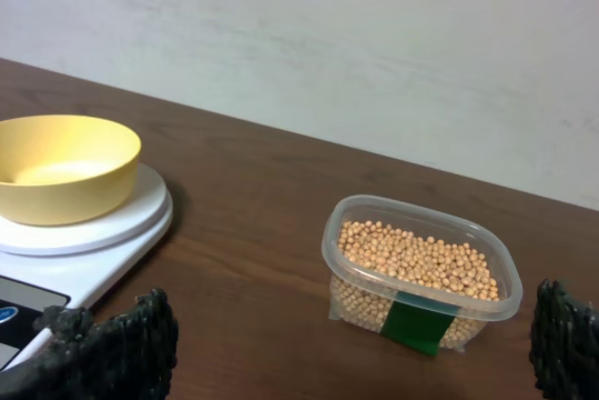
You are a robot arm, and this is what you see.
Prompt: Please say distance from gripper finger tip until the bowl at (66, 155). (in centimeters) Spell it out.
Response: Thirty-five centimetres

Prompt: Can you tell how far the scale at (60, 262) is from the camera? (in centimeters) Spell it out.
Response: Twenty-seven centimetres

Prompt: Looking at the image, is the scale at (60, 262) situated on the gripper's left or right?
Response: Left

